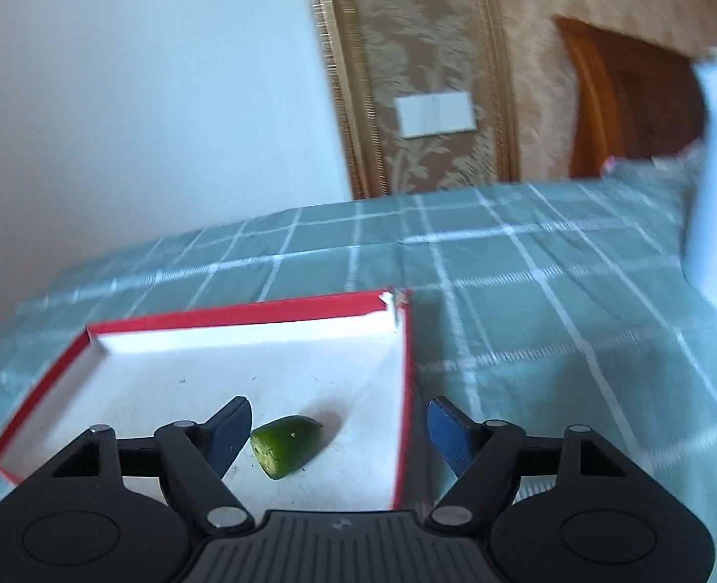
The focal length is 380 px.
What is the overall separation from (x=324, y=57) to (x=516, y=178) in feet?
1.77

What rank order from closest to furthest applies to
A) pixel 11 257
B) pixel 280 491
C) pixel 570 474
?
pixel 570 474, pixel 280 491, pixel 11 257

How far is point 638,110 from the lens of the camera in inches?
30.58

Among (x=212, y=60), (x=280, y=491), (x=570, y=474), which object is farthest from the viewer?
(x=212, y=60)

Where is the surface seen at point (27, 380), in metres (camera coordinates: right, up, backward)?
(-0.385, -0.098, -0.315)

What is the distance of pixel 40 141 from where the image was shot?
0.64 meters

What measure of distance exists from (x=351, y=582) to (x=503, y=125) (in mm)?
939

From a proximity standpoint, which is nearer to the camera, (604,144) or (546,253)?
(546,253)

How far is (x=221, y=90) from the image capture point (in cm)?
71.5

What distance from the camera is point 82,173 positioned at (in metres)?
0.71

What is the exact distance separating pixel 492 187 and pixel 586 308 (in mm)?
330

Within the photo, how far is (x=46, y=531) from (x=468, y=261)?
376mm

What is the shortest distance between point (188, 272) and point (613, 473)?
498 mm

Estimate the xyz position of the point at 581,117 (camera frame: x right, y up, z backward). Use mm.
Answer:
(587, 462, -807)

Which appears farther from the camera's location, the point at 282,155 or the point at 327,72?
the point at 282,155

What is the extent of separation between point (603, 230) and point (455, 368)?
0.970 feet

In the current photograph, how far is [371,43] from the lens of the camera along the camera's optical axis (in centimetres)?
66.0

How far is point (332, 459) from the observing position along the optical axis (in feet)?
0.66

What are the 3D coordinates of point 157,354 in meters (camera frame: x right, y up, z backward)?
(-0.185, -0.056, -0.315)

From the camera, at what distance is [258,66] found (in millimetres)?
710

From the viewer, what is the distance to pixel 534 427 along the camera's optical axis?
0.20m

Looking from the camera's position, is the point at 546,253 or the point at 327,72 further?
the point at 327,72

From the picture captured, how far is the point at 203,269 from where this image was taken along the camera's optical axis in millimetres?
464
